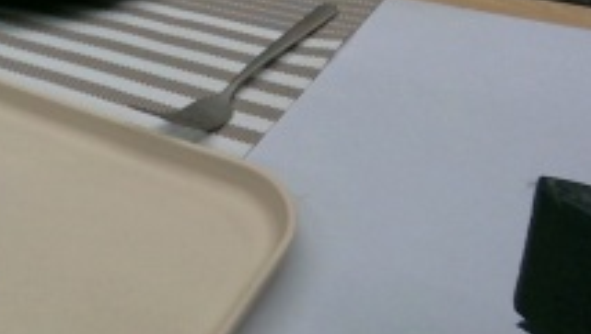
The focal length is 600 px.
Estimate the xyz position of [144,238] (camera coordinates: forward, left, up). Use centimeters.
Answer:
(21.1, 5.5, -2.6)

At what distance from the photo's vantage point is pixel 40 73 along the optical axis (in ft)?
0.992

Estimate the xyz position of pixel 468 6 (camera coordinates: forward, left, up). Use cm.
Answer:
(44.4, -11.8, 11.2)

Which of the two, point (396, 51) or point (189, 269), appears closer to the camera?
point (189, 269)

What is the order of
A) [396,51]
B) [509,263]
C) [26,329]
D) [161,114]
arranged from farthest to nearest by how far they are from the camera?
[396,51], [161,114], [509,263], [26,329]

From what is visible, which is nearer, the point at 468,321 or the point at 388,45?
the point at 468,321

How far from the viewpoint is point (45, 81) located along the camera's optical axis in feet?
0.976

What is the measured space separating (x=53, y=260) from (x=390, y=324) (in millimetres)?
114

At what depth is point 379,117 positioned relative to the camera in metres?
0.294

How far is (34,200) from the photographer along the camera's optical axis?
0.726 ft

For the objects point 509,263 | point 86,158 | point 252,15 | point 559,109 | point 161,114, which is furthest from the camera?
point 252,15

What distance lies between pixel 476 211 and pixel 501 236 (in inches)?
0.56

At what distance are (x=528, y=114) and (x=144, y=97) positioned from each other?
0.184 metres

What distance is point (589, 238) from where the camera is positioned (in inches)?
3.40

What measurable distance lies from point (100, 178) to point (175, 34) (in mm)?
141

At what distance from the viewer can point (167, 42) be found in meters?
0.340

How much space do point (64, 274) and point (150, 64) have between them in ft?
0.505

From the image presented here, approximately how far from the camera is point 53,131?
0.257m

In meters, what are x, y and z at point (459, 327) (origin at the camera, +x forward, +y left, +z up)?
(0.199, -0.050, -0.050)

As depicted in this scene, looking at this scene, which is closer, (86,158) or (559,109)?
(86,158)

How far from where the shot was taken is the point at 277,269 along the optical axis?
0.687 feet

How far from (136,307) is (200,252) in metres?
0.032

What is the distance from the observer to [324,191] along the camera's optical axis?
9.66 inches
